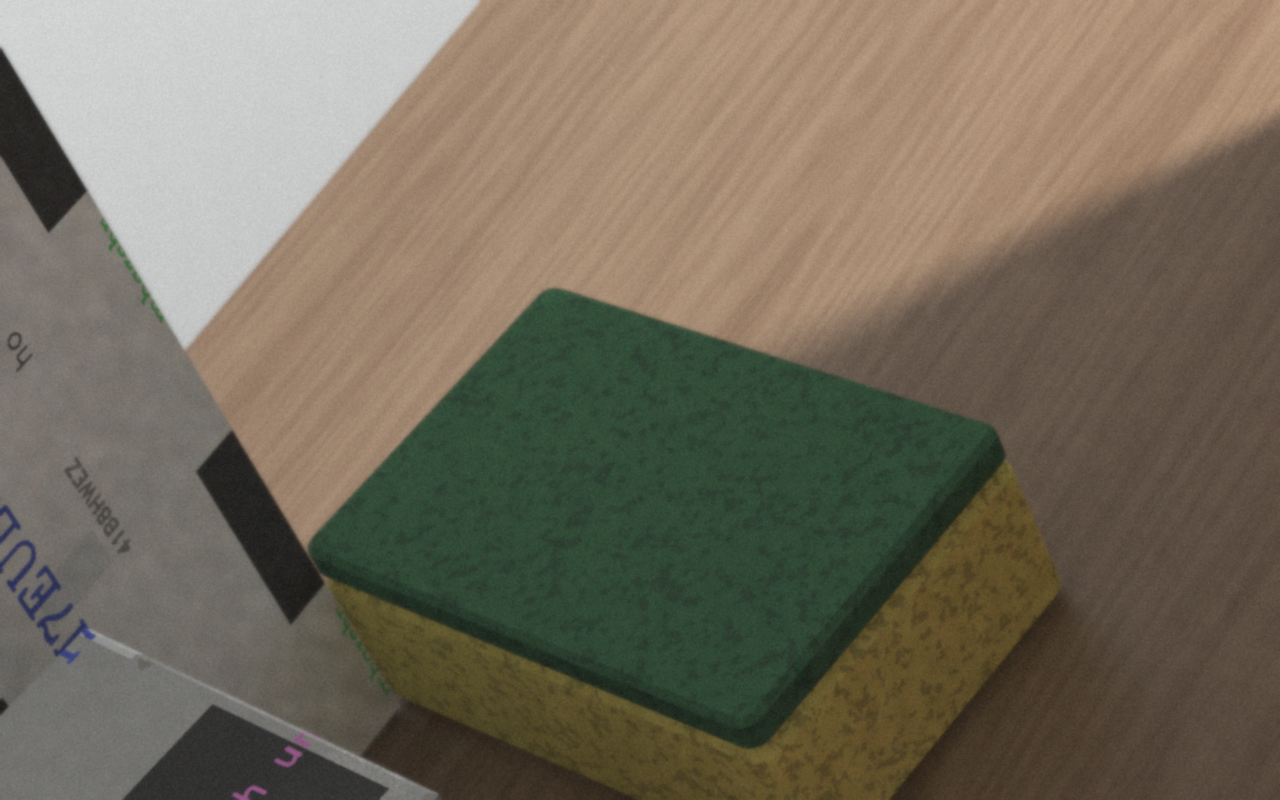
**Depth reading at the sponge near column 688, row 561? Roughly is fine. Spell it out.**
Five hundred thirty millimetres

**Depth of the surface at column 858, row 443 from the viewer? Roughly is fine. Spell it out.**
Five hundred thirty-five millimetres

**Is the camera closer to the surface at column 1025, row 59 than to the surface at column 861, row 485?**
No

